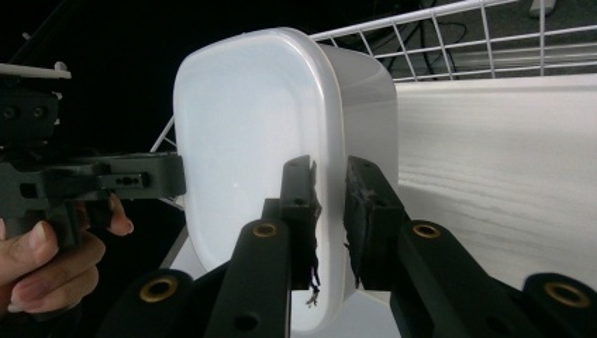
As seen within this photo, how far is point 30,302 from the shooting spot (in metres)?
0.19

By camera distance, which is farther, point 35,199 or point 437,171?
point 437,171

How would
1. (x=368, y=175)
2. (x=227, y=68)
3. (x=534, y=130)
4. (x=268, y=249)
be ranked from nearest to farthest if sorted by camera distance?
1. (x=268, y=249)
2. (x=368, y=175)
3. (x=227, y=68)
4. (x=534, y=130)

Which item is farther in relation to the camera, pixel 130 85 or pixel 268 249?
pixel 130 85

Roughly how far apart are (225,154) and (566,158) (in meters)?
0.18

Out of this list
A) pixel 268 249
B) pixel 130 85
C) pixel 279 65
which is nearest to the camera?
pixel 268 249

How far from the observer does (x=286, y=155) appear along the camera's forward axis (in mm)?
121

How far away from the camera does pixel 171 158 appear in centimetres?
17.8

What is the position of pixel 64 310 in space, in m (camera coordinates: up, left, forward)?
(-0.100, 0.165, 0.214)

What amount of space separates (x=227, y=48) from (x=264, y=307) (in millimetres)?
124

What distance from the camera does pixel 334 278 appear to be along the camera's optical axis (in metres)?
0.10

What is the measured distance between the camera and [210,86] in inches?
6.39

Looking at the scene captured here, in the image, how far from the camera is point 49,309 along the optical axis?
20.3cm

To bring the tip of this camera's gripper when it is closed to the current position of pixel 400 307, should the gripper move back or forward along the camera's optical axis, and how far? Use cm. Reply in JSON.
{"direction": "back", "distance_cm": 3.9}

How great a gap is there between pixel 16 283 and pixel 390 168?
0.24m

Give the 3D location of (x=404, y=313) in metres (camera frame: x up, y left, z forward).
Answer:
(-0.034, -0.025, 0.071)

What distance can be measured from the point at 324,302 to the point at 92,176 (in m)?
0.15

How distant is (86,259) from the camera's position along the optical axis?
21.4 cm

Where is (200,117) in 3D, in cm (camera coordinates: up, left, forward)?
(2.9, 5.5, 17.2)

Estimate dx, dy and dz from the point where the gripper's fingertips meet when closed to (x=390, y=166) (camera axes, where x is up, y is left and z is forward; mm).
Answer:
(7, -40, 50)

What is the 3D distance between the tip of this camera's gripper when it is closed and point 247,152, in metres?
0.05

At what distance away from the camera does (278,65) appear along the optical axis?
110 millimetres

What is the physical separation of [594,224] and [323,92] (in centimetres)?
17.0

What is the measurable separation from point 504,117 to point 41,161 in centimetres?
28.1

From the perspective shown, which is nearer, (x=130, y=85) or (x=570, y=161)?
(x=570, y=161)

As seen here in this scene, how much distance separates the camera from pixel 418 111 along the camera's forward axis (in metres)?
0.22

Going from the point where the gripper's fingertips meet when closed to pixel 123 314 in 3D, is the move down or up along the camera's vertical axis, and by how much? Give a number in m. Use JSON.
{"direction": "down", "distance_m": 0.018}
